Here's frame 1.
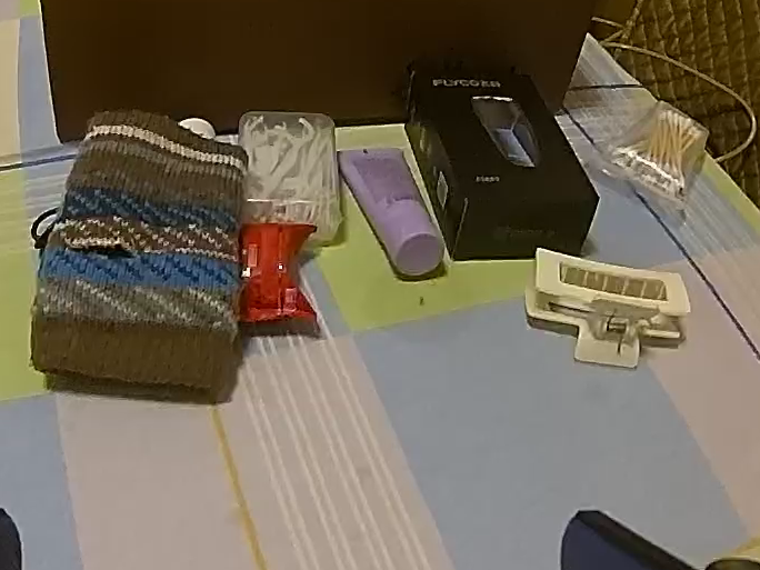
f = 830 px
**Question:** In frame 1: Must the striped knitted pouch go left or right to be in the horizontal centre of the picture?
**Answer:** right

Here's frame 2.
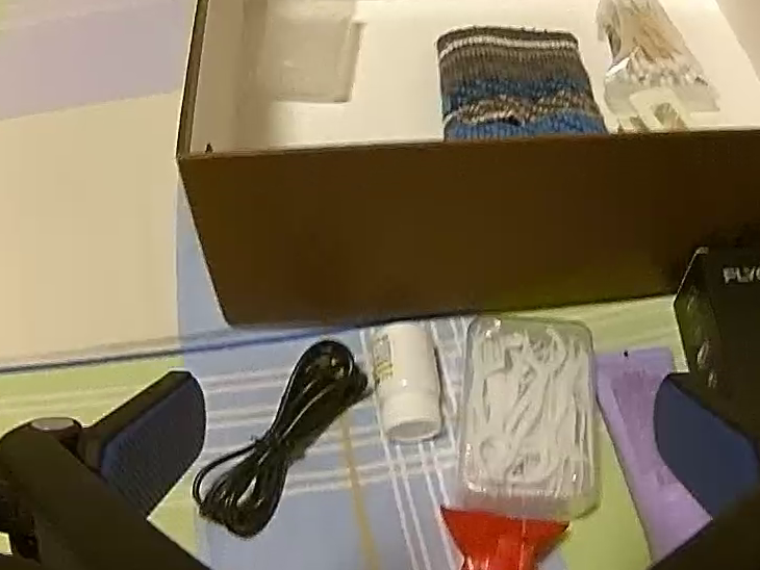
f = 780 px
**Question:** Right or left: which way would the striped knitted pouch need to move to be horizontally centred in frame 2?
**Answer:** left

